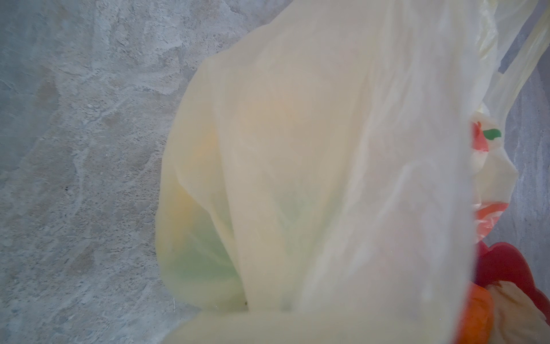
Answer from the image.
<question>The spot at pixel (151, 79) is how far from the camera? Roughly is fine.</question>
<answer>0.17 metres.</answer>
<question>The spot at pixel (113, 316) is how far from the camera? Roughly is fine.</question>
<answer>0.14 metres.</answer>
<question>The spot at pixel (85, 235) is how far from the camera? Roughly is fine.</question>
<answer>0.14 metres.</answer>
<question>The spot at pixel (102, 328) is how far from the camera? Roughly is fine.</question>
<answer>0.14 metres.</answer>
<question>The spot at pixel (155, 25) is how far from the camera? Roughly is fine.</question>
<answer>0.18 metres.</answer>
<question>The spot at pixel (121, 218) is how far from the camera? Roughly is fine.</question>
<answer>0.15 metres.</answer>
